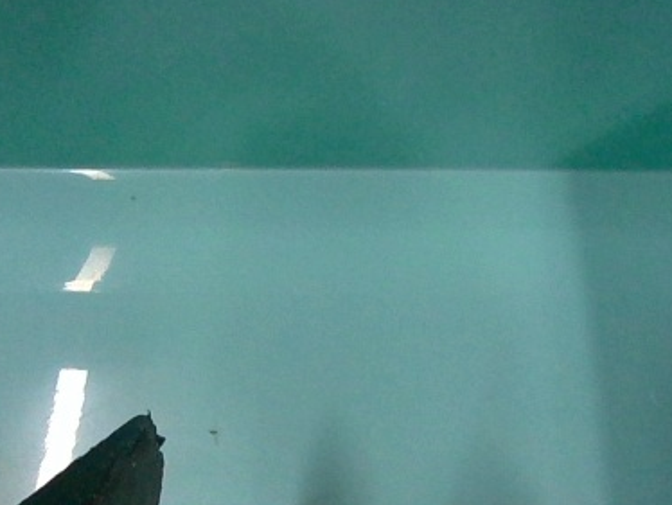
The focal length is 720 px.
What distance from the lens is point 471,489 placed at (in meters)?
0.134

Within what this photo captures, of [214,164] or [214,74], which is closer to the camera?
[214,74]

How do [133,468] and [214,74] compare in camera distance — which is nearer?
[133,468]

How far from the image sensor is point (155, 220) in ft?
0.534

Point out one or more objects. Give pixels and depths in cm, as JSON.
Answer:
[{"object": "light turquoise plastic box", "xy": [349, 15], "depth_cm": 12.3}]

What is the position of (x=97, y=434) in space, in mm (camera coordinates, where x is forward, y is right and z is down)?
(144, -47, 36)

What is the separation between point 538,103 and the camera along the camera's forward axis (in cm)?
14.0

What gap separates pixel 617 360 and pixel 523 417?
0.92 inches

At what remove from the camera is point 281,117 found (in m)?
0.148

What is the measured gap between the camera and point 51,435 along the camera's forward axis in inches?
5.71

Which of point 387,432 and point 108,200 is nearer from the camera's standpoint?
point 387,432

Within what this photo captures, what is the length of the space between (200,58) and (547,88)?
65 mm

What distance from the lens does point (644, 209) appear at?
15.5 centimetres

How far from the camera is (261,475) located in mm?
138

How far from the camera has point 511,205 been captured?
0.158 m

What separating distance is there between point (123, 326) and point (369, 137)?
0.213 feet

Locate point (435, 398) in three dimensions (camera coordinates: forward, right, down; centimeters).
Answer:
(14.2, 2.0, 2.9)

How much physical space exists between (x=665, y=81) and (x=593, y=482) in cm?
7.8
